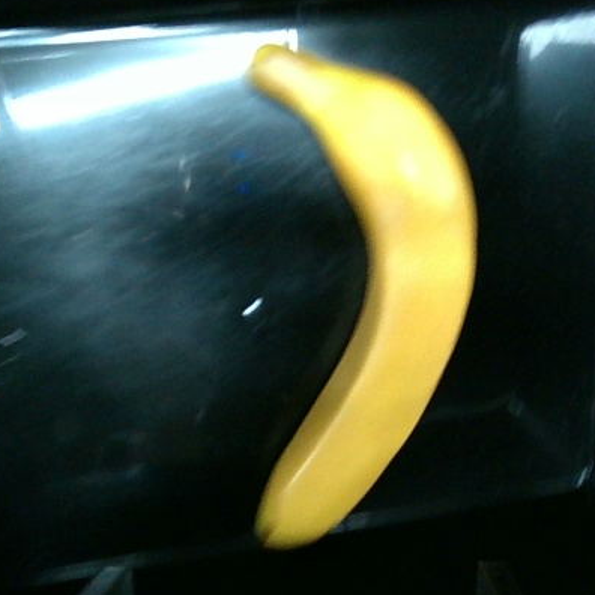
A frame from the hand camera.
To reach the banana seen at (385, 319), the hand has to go right.
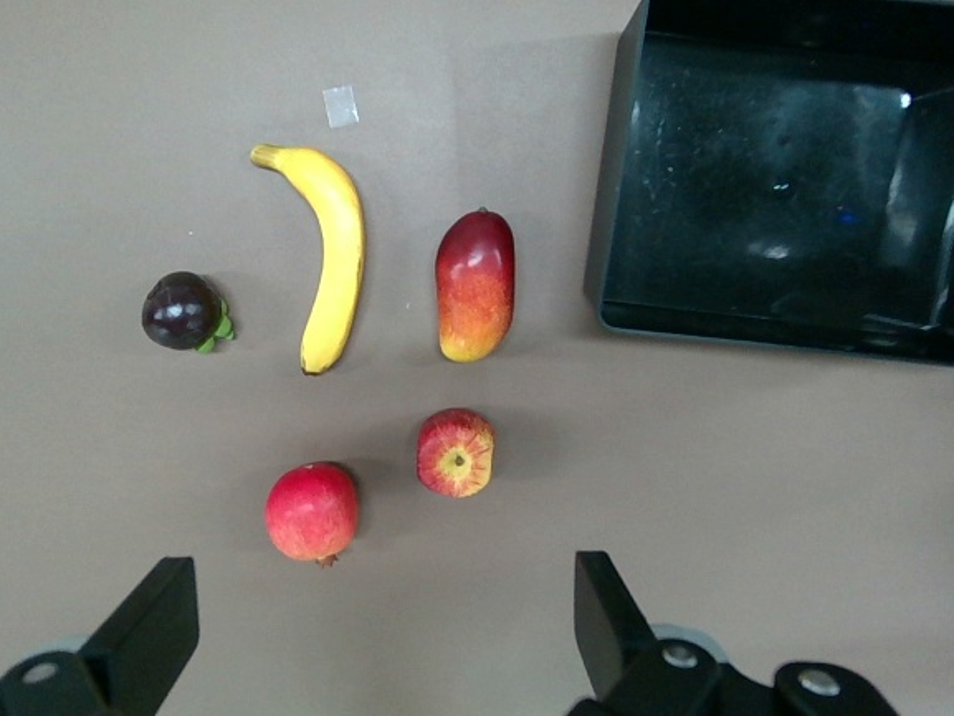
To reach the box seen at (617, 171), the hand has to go right.
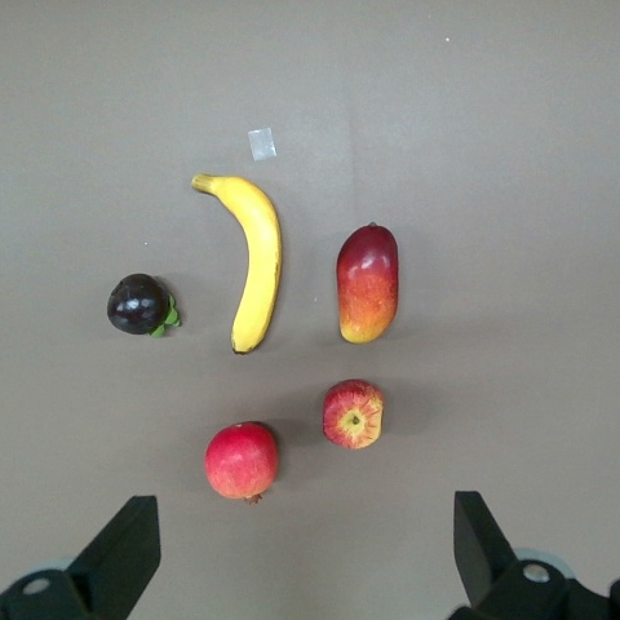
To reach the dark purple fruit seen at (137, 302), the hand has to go left.
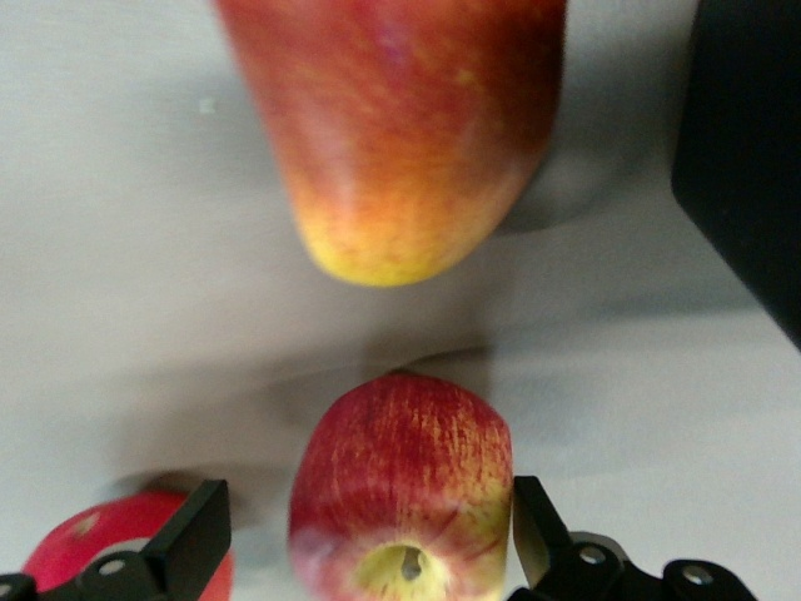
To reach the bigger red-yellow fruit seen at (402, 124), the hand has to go right.
